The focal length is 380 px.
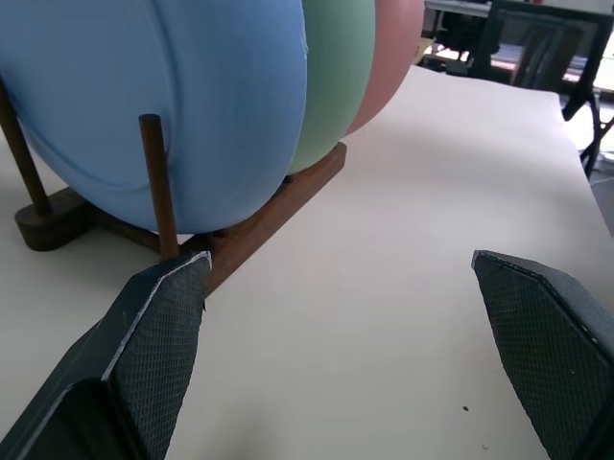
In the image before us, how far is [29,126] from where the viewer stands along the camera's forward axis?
19.8 cm

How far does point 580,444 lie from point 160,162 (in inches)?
6.15

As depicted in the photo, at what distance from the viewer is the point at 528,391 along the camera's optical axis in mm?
76

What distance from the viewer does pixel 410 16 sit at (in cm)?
24.2

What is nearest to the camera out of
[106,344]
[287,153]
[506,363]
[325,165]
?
[106,344]

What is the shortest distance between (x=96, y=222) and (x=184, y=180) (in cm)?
11.5

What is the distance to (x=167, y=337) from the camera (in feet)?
0.240

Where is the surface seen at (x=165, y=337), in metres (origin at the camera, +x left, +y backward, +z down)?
(0.027, -0.072, 0.020)

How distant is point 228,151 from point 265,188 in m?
0.030

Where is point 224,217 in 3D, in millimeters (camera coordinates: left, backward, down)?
(41, -190, -8)

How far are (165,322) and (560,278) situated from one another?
0.079 meters

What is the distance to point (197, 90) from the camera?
13.5cm

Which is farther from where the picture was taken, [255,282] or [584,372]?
[255,282]

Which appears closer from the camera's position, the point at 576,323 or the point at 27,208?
the point at 576,323

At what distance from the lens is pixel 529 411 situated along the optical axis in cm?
7.6

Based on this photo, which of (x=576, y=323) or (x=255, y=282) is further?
(x=255, y=282)

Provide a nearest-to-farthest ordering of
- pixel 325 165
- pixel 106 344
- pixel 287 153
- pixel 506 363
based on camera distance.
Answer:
pixel 106 344 < pixel 506 363 < pixel 287 153 < pixel 325 165

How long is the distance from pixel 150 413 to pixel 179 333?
17 millimetres

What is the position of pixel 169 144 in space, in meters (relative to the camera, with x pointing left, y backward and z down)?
(0.057, -0.157, -0.037)

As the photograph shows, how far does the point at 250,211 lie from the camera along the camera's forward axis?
0.633 feet

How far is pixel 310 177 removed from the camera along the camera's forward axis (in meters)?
0.305

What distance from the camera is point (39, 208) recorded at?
228 mm
